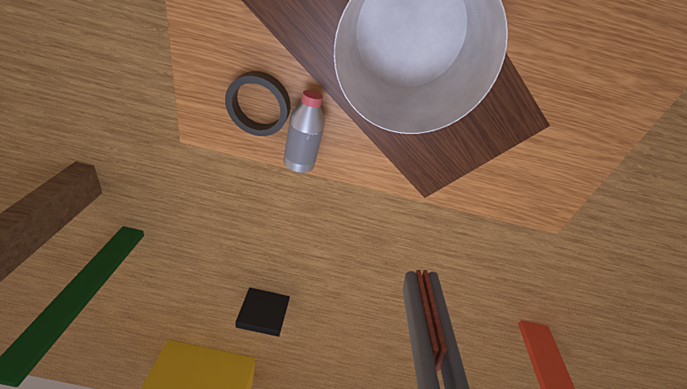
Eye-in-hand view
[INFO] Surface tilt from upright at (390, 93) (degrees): 13
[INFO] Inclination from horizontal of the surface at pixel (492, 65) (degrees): 89
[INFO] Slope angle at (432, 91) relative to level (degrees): 78
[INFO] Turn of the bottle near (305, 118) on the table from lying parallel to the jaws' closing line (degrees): 76
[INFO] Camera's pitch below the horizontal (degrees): 52
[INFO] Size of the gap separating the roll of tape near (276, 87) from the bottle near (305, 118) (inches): 0.3
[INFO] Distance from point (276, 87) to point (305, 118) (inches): 2.5
